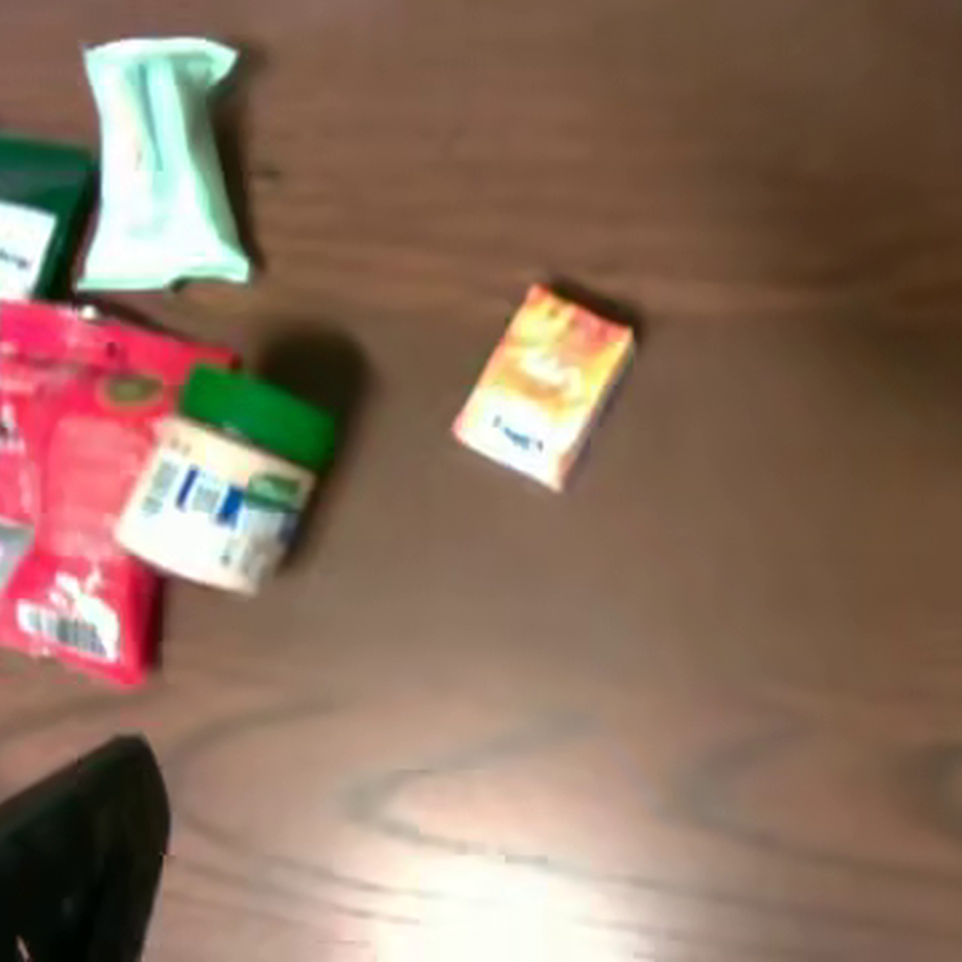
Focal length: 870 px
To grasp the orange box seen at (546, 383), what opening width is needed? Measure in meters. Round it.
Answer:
Looks like 0.05 meters.
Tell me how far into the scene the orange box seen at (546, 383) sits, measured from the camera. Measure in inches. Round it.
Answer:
14 inches from the camera.
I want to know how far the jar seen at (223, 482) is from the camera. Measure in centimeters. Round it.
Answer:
It's about 34 centimeters away.
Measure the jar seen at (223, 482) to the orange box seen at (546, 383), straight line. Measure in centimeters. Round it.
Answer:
Close to 14 centimeters.
